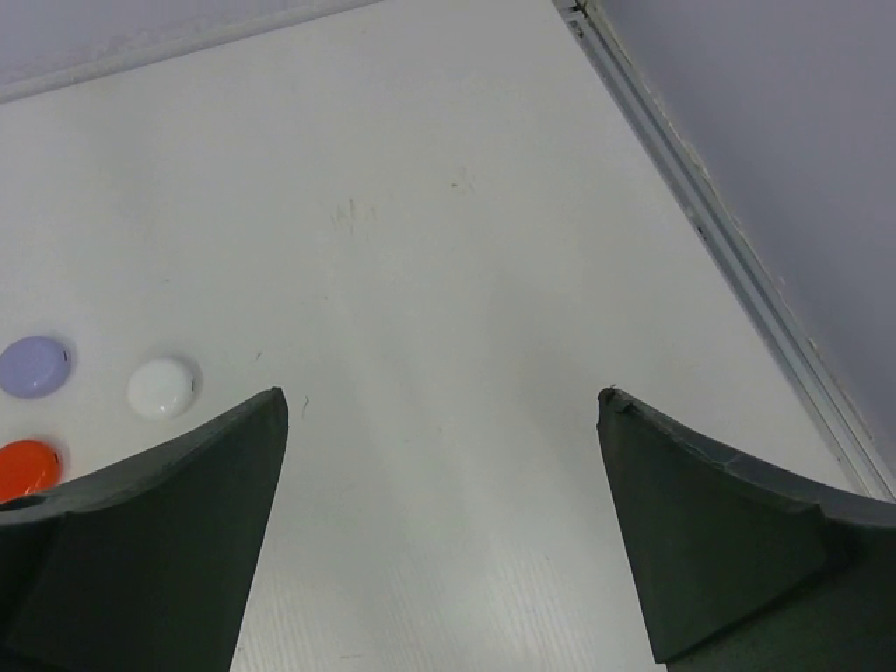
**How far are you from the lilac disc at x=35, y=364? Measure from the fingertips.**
Estimated at 0.409 m.

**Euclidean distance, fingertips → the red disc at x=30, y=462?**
Roughly 0.388 m.

